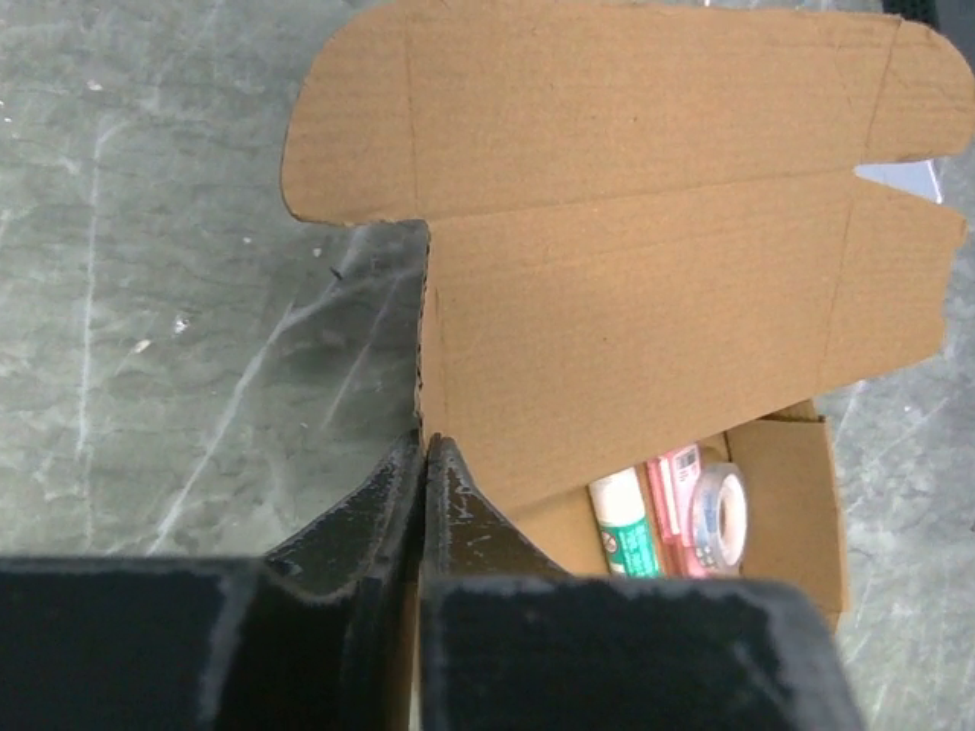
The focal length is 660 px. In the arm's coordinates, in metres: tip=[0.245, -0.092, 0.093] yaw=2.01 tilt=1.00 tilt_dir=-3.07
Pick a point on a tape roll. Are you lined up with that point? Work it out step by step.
Tape roll: at (719, 506)
Spot straight below the gripper: (315, 424)
Error right in the image ≈ 0.174 m
Error up in the image ≈ -0.037 m
Image right, in the arm's axes = (cos(yaw), sin(yaw)) = (cos(2.01), sin(2.01)) = (-0.425, 0.905)
Image up, in the arm's axes = (-sin(yaw), cos(yaw)) = (-0.905, -0.425)
Move = error right · image right + error up · image up = 0.174 · (-0.425, 0.905) + (-0.037) · (-0.905, -0.425) = (-0.040, 0.173) m
New position = tip + move = (0.245, -0.092) + (-0.040, 0.173) = (0.205, 0.081) m
Length of the move = √((-0.040)² + 0.173²) = 0.178 m
Lined up (within 0.02 m)? 0.178 ≥ 0.02, so no
